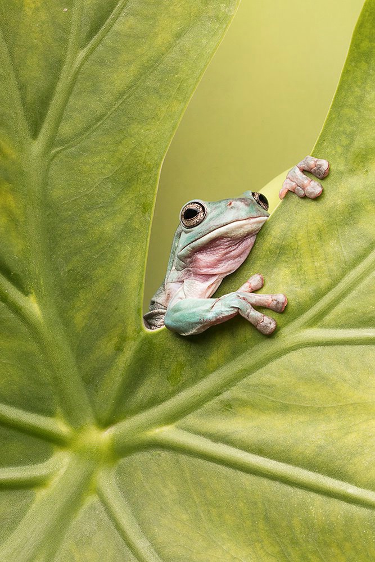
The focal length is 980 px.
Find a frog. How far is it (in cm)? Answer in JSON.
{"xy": [221, 257], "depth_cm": 30.1}
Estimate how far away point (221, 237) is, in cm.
29.9
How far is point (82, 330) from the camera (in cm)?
29.7
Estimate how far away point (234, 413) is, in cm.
28.8
